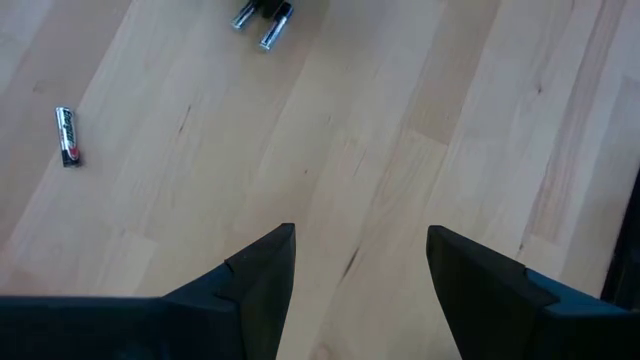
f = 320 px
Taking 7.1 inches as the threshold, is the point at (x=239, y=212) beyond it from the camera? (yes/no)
Yes.
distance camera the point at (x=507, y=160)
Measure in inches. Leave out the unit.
11.2
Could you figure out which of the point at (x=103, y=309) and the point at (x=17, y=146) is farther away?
point at (x=17, y=146)
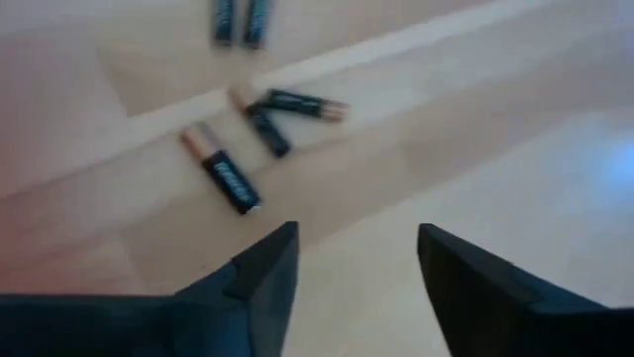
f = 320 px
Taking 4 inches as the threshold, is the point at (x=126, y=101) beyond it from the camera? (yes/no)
Yes.
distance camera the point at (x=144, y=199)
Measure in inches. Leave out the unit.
6.0
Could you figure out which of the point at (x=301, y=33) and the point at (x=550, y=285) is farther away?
point at (x=301, y=33)
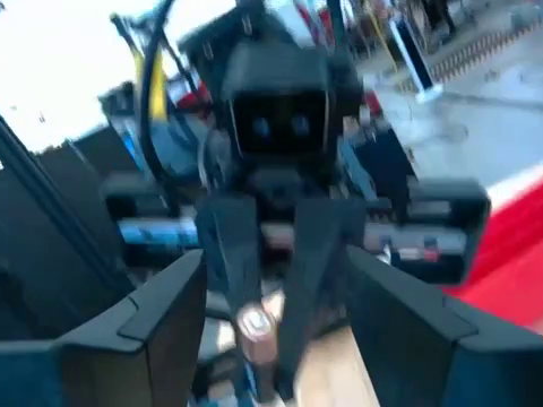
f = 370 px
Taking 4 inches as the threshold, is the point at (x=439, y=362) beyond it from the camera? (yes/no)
No.
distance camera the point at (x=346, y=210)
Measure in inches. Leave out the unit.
6.3
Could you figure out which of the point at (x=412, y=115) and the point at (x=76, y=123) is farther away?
point at (x=412, y=115)
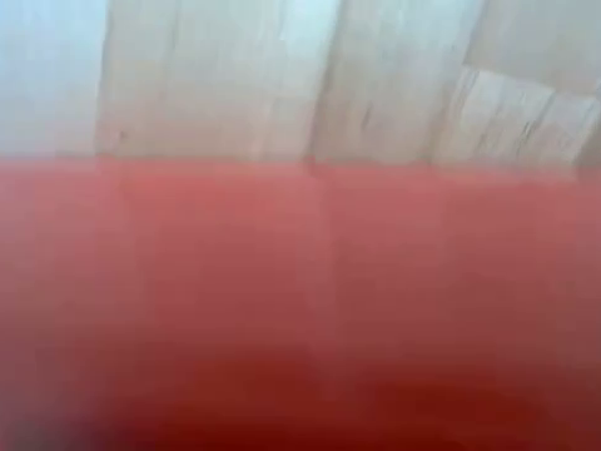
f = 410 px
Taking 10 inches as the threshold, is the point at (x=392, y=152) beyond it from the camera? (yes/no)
No.
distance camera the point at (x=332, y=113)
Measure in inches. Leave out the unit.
4.1
